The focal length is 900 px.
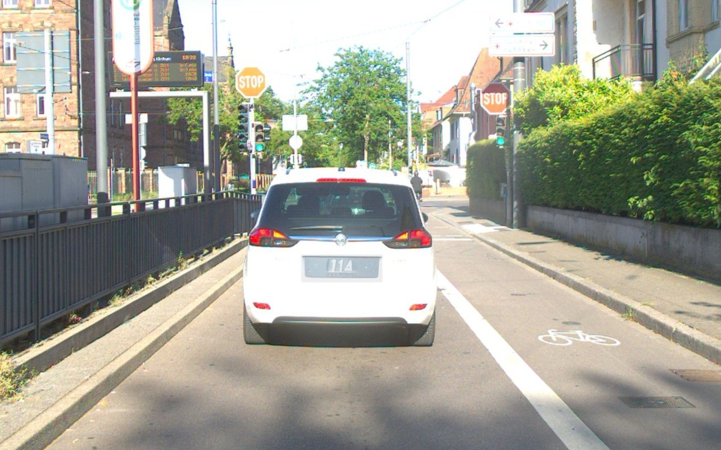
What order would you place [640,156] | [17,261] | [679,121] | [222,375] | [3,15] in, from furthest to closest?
[3,15] > [640,156] > [679,121] > [222,375] > [17,261]

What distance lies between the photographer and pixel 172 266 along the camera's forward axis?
1261 cm

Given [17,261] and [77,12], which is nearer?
[17,261]

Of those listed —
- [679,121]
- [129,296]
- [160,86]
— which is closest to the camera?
[129,296]

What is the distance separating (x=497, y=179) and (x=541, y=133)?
810cm

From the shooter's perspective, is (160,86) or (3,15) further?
(3,15)

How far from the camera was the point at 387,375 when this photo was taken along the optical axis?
24.2 feet

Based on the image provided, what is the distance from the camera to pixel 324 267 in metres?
7.90

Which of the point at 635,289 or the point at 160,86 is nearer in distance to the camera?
the point at 635,289

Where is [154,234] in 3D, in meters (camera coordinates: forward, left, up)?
(10.92, 2.49, -0.11)

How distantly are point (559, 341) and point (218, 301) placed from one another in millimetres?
4595

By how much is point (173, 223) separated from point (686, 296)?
656 centimetres

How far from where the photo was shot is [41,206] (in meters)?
7.38

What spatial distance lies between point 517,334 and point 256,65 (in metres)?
18.4

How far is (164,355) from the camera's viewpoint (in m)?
7.90

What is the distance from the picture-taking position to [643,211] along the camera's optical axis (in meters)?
15.1

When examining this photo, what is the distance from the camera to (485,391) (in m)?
6.75

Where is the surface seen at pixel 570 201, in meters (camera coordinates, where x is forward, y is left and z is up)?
(19.71, -4.62, 0.50)

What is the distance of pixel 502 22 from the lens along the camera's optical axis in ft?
80.2

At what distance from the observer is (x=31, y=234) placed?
6741mm

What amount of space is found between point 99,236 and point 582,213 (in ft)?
41.5

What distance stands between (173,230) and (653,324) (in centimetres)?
615

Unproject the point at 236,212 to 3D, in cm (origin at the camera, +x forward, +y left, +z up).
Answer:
(1871, 257, 25)
